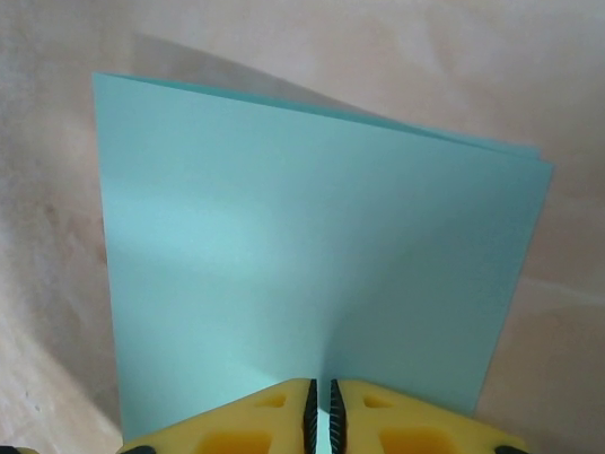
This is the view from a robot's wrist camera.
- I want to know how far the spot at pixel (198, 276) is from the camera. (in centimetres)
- Around 11.1 cm.
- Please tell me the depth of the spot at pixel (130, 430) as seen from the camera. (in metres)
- I'd estimate 0.151 m.
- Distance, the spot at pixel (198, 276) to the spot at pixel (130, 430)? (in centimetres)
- 7.6 cm or so.
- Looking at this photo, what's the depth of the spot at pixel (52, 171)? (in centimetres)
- Roughly 15.1 cm.
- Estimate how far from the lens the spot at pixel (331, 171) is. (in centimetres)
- The camera is 8.2 cm from the spot at pixel (331, 171).
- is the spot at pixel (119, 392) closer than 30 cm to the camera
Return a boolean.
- true
